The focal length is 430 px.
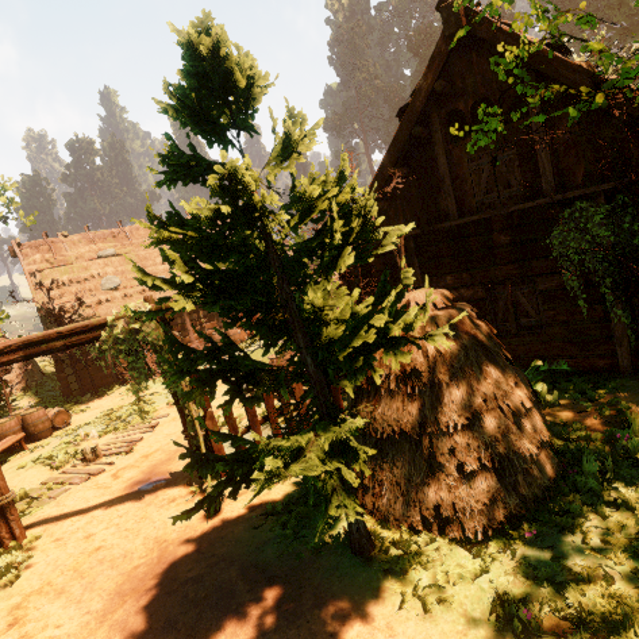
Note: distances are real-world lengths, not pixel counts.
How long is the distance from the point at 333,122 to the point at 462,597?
246 feet

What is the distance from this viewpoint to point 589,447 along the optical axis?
263 inches

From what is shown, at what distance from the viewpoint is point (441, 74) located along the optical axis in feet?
28.8

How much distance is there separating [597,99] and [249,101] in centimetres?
429

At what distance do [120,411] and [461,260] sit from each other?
12669 millimetres

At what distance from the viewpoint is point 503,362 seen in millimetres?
6172

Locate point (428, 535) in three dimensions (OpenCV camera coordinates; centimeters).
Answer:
(146, 283, 572)

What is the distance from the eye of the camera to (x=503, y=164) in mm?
8951

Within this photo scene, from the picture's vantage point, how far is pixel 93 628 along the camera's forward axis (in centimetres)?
602

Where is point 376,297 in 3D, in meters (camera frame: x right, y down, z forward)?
(0.64, -0.25, 4.71)

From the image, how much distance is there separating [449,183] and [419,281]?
239 centimetres

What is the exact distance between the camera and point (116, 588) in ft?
21.8

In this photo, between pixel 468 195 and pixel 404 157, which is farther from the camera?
pixel 404 157

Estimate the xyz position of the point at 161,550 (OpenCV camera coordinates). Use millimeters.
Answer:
(-2428, 3570, 7052)

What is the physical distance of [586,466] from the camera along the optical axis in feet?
19.6

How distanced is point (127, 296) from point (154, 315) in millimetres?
19642

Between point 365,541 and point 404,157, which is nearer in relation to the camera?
point 365,541

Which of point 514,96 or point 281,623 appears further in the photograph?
point 514,96

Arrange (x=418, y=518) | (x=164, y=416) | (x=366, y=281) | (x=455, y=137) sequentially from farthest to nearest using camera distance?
(x=164, y=416)
(x=455, y=137)
(x=366, y=281)
(x=418, y=518)

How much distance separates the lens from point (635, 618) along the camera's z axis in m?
4.05

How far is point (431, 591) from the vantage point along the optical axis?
16.7 ft

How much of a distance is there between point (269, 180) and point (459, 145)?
20.3 feet

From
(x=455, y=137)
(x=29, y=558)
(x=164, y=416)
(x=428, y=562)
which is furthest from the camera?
(x=164, y=416)
